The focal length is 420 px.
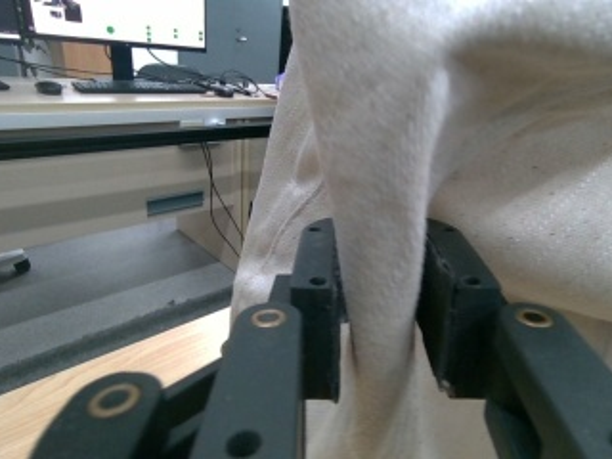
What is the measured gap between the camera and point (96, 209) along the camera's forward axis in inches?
52.10

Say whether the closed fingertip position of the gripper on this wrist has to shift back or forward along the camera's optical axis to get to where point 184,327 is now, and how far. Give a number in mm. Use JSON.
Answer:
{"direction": "forward", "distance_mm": 428}

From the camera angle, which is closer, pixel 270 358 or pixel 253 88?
pixel 270 358

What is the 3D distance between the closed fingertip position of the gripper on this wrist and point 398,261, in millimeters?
31

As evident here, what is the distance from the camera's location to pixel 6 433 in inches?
15.43

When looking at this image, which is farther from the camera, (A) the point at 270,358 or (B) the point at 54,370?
(B) the point at 54,370

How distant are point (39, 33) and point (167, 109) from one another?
48.4cm

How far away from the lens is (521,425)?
0.064 meters

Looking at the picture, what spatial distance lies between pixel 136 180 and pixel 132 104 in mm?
240

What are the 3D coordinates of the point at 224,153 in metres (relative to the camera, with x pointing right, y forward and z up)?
(-0.288, 1.514, 0.271)

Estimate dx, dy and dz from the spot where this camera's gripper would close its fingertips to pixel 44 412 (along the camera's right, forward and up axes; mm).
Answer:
(-267, 301, -168)

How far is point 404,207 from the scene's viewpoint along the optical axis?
79 mm

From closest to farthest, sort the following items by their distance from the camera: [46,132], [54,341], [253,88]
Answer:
[46,132], [54,341], [253,88]

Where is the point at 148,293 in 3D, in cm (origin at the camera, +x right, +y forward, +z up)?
(-58.5, 159.1, -23.9)

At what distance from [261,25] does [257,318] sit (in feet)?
14.684

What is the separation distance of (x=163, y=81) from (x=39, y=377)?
3.623 feet

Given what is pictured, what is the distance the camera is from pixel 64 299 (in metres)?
1.520

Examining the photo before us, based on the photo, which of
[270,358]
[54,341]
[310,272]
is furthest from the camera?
[54,341]

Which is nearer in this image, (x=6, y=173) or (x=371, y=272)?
(x=371, y=272)

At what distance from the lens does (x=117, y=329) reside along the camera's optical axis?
4.591ft

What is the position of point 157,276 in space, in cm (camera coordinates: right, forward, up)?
(-58.4, 169.3, -18.6)

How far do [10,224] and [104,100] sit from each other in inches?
16.96

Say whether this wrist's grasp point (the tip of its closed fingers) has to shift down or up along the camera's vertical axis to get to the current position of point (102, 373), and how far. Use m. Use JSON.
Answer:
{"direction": "down", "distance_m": 0.148}

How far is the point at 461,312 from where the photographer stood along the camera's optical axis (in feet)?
0.242

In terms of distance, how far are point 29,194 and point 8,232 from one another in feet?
0.392

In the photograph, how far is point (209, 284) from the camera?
1.670m

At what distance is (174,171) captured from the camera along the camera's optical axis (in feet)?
4.688
